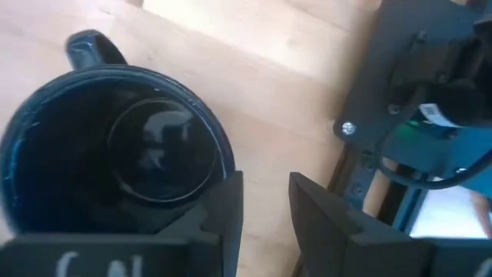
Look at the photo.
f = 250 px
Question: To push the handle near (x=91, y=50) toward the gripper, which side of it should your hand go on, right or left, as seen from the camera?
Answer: Left

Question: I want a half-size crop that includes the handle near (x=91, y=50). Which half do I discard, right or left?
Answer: Right

